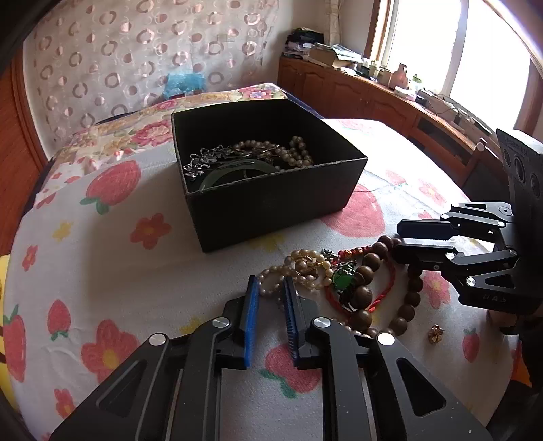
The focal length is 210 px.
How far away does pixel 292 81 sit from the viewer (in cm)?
165.5

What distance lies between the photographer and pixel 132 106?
1.30 m

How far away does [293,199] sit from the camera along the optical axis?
0.14 m

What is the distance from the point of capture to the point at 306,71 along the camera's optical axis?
56.71 inches

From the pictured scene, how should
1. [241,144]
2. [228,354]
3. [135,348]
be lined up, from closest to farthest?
[228,354]
[135,348]
[241,144]

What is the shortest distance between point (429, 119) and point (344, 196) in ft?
3.99

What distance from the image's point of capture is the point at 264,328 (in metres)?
0.12

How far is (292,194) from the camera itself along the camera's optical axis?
5.15 inches

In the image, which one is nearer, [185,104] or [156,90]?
[185,104]

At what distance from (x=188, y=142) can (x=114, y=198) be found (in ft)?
0.31

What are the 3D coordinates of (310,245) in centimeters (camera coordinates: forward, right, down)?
(15.4, 2.9, 1.1)

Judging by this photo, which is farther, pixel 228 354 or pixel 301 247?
pixel 301 247

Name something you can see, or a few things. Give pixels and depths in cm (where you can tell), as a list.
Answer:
- pearl strand (271, 284)
- sheer curtain (135, 47)
- floral quilt (142, 132): 78.4 cm
- bright window (488, 51)
- wooden cabinet (356, 91): 114.8 cm

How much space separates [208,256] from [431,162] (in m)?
0.40

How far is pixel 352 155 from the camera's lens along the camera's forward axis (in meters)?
0.15

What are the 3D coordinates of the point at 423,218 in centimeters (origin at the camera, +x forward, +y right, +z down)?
(19.0, 17.2, -1.4)

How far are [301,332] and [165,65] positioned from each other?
6.760 feet

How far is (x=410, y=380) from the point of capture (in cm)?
4.6
